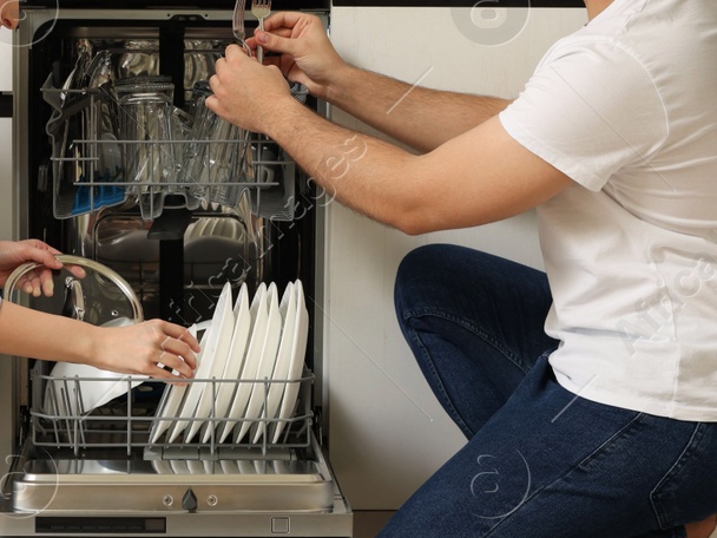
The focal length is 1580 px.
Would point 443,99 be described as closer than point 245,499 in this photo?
No

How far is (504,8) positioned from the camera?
7.88ft

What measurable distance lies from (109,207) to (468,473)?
27.8 inches

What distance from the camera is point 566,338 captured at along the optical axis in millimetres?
2091

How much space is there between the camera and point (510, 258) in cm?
247

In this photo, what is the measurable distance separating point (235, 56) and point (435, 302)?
18.3 inches

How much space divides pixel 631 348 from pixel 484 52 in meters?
0.59

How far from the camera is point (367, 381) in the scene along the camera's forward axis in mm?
2423

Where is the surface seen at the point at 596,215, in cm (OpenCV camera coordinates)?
(30, -7, 204)

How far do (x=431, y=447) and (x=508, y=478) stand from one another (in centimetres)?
42

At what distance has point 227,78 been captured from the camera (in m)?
2.14

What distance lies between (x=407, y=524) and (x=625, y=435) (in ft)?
1.01

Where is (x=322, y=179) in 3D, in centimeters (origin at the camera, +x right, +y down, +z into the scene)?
(-5, -12, 207)

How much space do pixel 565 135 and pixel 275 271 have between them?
79cm

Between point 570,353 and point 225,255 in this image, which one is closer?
point 570,353

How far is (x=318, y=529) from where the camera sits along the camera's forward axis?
196 cm

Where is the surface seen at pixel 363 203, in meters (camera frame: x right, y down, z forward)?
(0.01, -0.09, 2.06)

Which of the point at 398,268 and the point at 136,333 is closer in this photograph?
the point at 136,333

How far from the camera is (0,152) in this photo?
232 cm

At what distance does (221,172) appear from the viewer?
2.30m

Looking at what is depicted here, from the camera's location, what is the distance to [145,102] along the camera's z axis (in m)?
2.28
